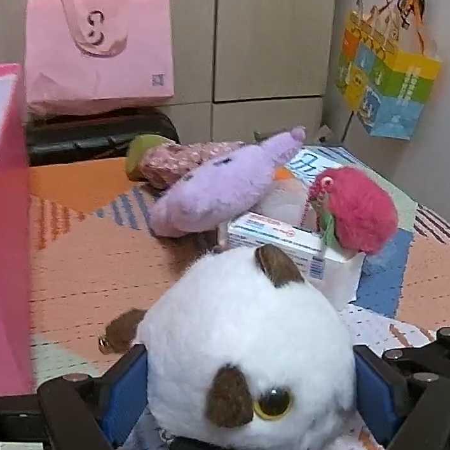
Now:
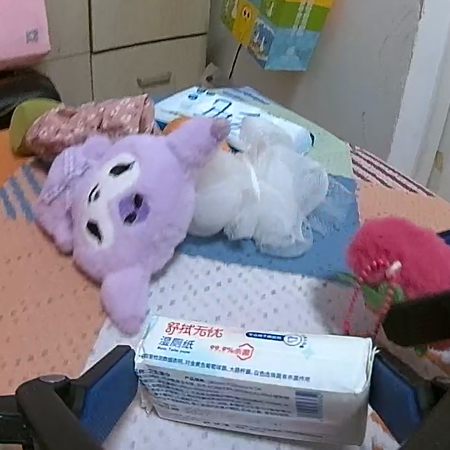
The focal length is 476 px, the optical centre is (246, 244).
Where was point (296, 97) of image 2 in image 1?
[399, 165]
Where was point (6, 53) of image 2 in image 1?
[132, 92]
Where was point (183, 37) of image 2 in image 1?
[299, 97]
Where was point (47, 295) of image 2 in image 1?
[135, 282]
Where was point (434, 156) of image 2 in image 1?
out of view
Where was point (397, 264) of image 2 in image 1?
moved
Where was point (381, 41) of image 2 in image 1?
out of view
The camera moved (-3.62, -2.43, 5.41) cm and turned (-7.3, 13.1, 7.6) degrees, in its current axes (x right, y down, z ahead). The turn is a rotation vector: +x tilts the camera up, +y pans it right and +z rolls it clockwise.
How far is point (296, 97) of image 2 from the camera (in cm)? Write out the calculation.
Match in image 1: (399, 165)
Lens distortion: too large to triangulate
Depth by eye ≈ 103.6 cm
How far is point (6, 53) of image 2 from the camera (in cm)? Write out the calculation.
Match in image 1: (132, 92)
Lens distortion: too large to triangulate
Depth by eye ≈ 76.0 cm
